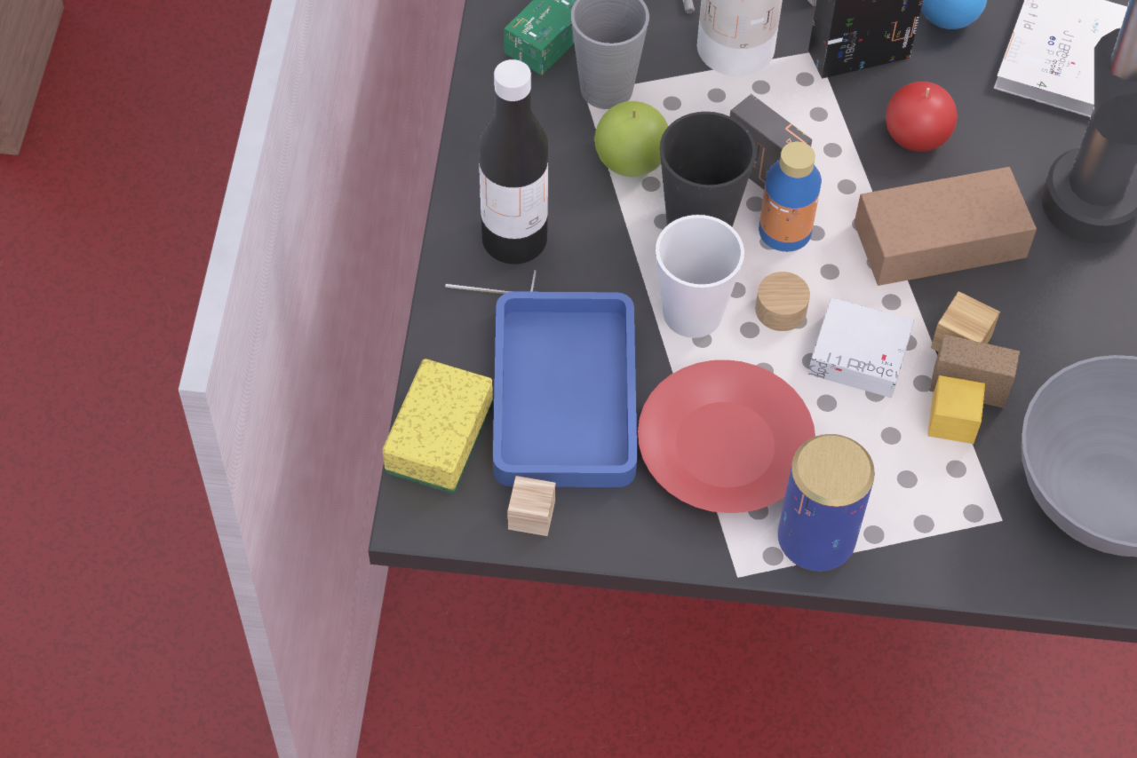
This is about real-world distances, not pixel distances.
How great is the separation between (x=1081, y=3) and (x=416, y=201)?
3.080 ft

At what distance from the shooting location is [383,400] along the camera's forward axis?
2.558 m

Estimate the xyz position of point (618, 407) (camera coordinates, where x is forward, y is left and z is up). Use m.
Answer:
(1.840, -0.044, -0.025)

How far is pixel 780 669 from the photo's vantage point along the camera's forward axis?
270.4 centimetres

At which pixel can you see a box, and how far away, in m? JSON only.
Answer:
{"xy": [861, 347], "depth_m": 1.847}

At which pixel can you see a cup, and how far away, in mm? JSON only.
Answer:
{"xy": [697, 262], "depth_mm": 1878}

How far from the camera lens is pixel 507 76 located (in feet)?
5.710

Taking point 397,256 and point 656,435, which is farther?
point 397,256

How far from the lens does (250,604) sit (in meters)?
1.861

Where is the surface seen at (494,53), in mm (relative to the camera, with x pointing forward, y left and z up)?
(2054, 72, 316)

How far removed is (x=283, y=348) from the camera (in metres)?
1.858

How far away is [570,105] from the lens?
202.1 cm

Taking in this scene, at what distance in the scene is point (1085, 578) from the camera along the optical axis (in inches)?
69.40

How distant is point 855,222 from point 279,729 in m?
0.757

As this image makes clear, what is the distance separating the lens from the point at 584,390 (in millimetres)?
1849

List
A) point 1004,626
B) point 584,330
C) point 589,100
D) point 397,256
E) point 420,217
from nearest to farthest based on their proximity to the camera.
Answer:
1. point 1004,626
2. point 584,330
3. point 589,100
4. point 397,256
5. point 420,217

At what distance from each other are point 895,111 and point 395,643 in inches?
42.93

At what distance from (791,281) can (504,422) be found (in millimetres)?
287

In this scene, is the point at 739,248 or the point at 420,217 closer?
the point at 739,248
